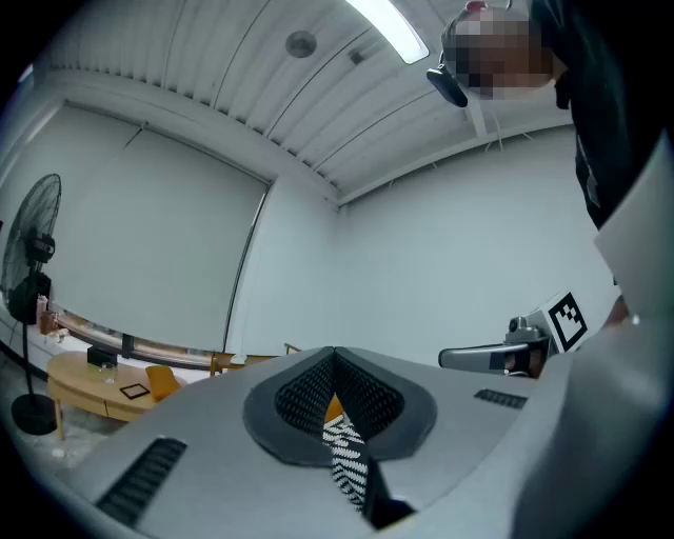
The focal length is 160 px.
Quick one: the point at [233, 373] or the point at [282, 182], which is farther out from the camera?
The point at [282, 182]
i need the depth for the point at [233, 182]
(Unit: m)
1.34 metres
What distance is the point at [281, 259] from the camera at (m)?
1.53 metres
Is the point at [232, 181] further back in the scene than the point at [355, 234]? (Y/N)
N
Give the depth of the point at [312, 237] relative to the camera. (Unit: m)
1.83 metres
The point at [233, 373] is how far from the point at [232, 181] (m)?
1.88 metres
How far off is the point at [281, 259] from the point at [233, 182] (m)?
0.96 metres
